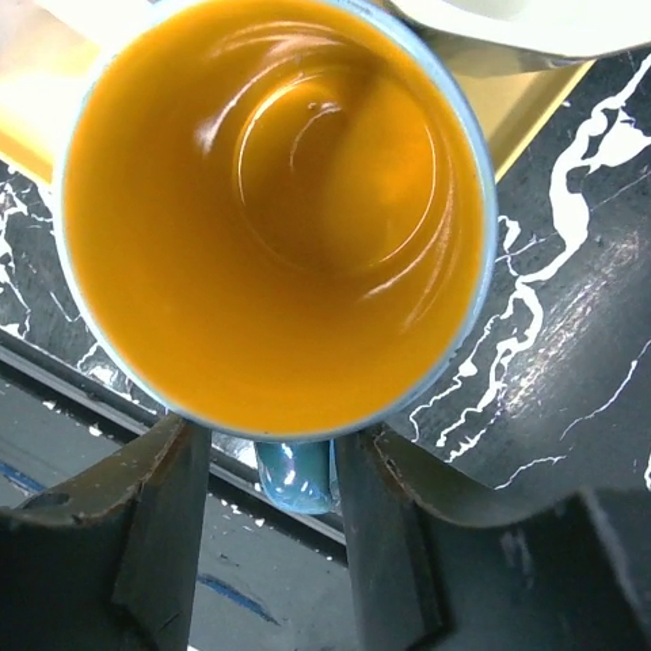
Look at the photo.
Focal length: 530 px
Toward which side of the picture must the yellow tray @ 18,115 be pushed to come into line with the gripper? right
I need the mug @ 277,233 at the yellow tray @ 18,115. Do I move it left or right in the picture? left
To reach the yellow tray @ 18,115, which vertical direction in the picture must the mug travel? up
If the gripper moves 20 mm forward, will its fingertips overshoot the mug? No.
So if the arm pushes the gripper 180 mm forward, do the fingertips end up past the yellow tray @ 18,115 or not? Yes.
